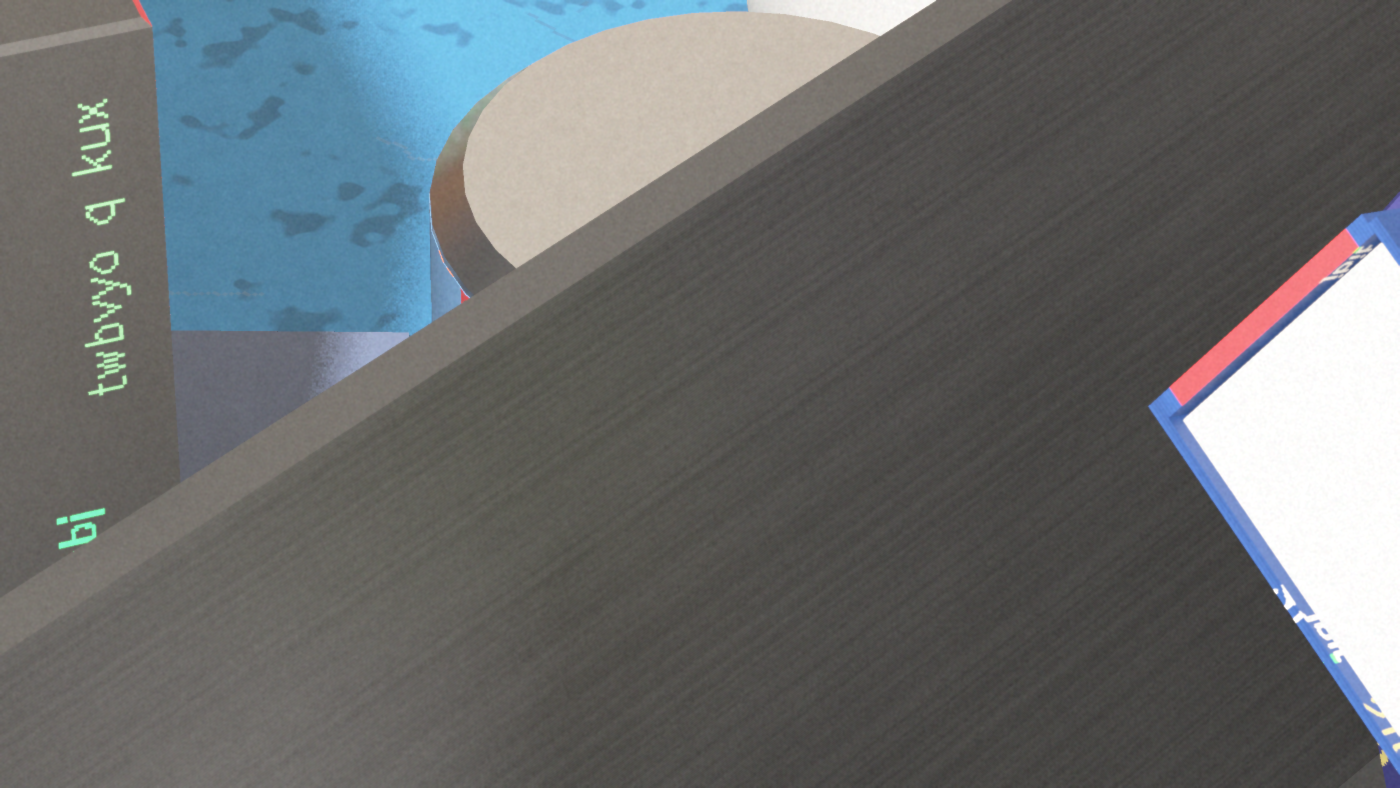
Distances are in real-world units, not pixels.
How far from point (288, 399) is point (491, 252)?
0.206 ft

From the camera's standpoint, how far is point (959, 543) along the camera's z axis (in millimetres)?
586

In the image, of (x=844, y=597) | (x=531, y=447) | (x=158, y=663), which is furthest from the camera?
(x=844, y=597)

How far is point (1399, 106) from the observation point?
0.621m

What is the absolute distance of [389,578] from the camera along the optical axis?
50.2 centimetres

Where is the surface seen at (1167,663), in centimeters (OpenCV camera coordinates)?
(5.7, 3.3, 64.0)

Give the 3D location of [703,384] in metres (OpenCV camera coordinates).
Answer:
(0.000, -0.001, 0.530)

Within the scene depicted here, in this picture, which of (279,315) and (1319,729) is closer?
(1319,729)

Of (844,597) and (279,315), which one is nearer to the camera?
(844,597)

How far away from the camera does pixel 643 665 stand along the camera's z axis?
545 mm

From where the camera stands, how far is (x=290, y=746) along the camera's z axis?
502mm

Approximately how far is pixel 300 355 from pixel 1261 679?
129 mm

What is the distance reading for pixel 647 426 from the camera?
52.6 cm

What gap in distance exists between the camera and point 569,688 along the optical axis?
1.759 ft

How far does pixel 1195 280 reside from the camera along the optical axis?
0.601 metres

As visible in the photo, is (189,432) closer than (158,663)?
No

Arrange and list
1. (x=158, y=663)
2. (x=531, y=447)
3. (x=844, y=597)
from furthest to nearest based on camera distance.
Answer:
(x=844, y=597), (x=531, y=447), (x=158, y=663)

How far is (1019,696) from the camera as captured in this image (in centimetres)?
61.3

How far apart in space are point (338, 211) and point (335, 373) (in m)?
0.134

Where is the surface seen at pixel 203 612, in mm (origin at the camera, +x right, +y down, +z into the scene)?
(-46, 20, 481)

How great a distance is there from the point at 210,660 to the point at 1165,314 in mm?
154

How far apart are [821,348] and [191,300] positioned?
0.251m

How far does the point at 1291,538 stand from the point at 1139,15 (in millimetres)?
122
